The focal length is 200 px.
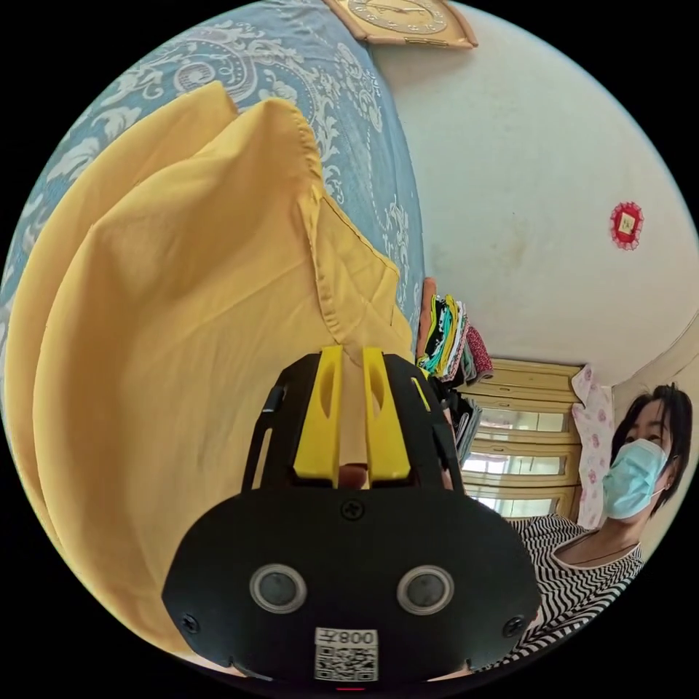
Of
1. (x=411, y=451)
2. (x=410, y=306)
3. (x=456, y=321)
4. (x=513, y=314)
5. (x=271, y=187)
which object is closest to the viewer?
(x=411, y=451)

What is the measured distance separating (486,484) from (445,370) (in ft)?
4.176

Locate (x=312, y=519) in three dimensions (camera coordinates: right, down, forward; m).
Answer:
(-0.011, 0.044, 0.044)

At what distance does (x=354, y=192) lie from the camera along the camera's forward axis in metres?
0.210

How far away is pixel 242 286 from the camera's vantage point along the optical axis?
0.096 m

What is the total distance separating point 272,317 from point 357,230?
139 mm

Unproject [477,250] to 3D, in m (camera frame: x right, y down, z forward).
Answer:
(0.584, -0.498, 0.787)

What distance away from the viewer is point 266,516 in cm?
4.3

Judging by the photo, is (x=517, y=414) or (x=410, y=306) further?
(x=517, y=414)

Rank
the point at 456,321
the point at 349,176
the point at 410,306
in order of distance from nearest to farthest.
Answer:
the point at 349,176 < the point at 410,306 < the point at 456,321

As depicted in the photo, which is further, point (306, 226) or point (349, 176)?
point (349, 176)

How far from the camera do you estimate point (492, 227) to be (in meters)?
0.651

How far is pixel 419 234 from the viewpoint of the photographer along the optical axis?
2.303 feet

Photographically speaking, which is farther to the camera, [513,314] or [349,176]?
[513,314]

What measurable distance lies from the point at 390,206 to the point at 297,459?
18.06 inches

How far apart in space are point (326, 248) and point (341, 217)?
4.4 cm

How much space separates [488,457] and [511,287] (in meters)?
1.306

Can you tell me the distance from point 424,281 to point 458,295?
0.328m

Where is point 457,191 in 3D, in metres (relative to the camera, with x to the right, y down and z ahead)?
(0.399, -0.626, 0.572)

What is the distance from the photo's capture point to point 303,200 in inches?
4.59

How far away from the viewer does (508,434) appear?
1.332 metres

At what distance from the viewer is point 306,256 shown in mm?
135

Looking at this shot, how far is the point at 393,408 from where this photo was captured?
0.273 ft
